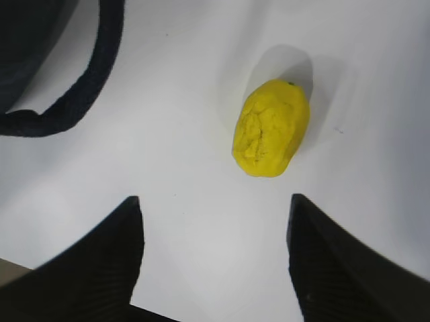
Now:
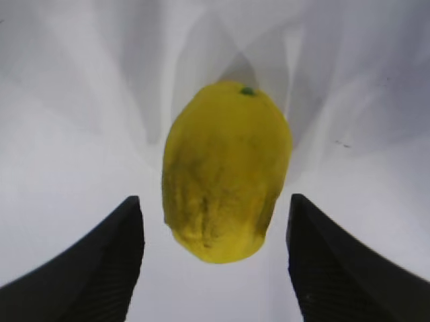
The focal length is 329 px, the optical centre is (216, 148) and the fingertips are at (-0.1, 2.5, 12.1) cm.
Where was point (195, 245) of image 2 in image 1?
[249, 161]
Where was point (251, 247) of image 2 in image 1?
[281, 164]
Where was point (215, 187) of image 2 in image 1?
[269, 124]
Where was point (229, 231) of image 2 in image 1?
[271, 151]
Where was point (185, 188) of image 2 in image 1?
[251, 125]
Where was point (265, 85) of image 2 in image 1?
[300, 84]
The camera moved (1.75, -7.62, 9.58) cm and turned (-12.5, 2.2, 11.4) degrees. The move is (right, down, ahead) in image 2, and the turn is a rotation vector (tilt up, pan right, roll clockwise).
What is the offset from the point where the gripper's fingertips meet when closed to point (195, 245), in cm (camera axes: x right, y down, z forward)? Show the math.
Match in image 1: (249, 161)
Lens distortion: small
Corrected for the turn = (249, 161) rotated by (12.5, -2.2, -11.4) degrees = (232, 83)
Disparity in y = 83 - 245 = -162 px
Pixels from centre = 83 - 148 = -65 px
Depth = (focal length · move down - pixels from centre · move ahead) / disparity = (329 · (-7.62) - (-65) · 9.58) / (-162) = (-2506.98 - (-622.7)) / (-162) = -1884.28 / (-162) = 11.6 cm
Right of the camera = (x - centre x) · depth / focal length = (195 - 216) · 11.6 / 329 = -0.7 cm
Down from the camera = (y - centre y) · depth / focal length = (245 - 148) · 11.6 / 329 = 3.4 cm
Offset = (right, down, depth) - fingertips = (-0.7, 3.4, 11.6) - (-0.1, 2.5, 12.1) = (-0.6, 0.9, -0.5) cm
If I closed now, would that point be between the fingertips? yes
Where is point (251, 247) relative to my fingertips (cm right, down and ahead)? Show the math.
Match in image 1: (281, 164)
Lens distortion: small
Corrected for the turn = (281, 164) rotated by (12.5, -2.2, -11.4) degrees = (264, 80)
Disparity in y = 80 - 247 = -167 px
Pixels from centre = 80 - 148 = -68 px
Depth = (focal length · move down - pixels from centre · move ahead) / disparity = (329 · (-7.62) - (-68) · 9.58) / (-167) = (-2506.98 - (-651.44)) / (-167) = -1855.54 / (-167) = 11.1 cm
Right of the camera = (x - centre x) · depth / focal length = (251 - 216) · 11.1 / 329 = 1.2 cm
Down from the camera = (y - centre y) · depth / focal length = (247 - 148) · 11.1 / 329 = 3.3 cm
Offset = (right, down, depth) - fingertips = (1.2, 3.3, 11.1) - (-0.1, 2.5, 12.1) = (1.3, 0.8, -1.0) cm
If I closed now, would that point be between the fingertips? yes
